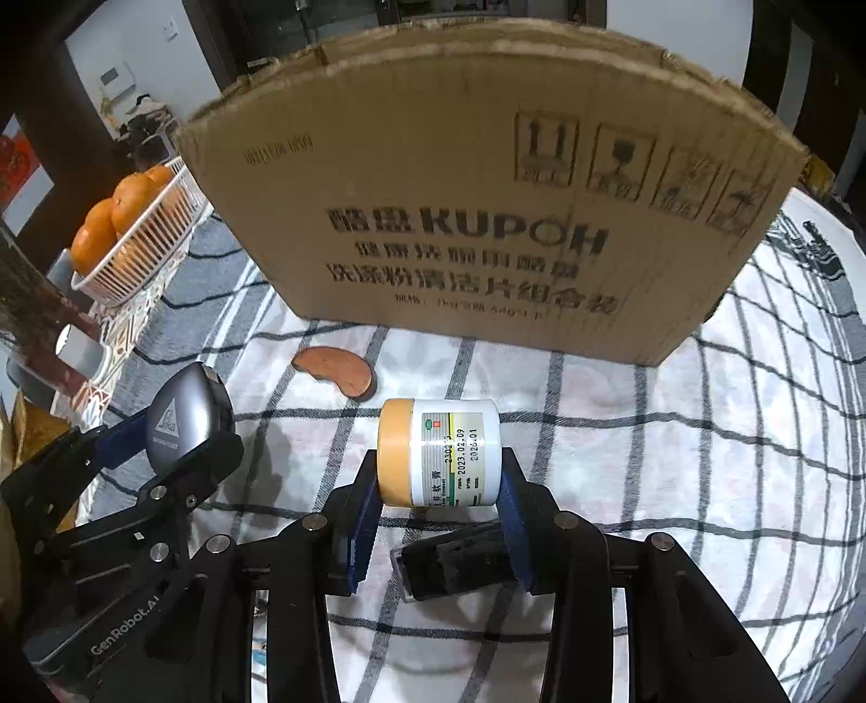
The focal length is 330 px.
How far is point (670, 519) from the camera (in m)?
0.128
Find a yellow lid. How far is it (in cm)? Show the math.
Pixel: (395, 420)
Endpoints: (394, 505), (395, 398)
Apparent size = √((395 − 394)² + (505 − 398)²) = 107 px
Physical size ≈ 3.5 cm
Distance from the camera = focal length × physical size ÷ apparent size = 330 × 3.5 ÷ 107 = 10.8 cm
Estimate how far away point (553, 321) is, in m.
0.148
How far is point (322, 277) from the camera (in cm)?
15.7
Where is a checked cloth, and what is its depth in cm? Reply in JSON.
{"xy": [717, 416], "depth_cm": 14.5}
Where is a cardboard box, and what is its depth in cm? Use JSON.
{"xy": [518, 181], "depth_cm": 8.5}
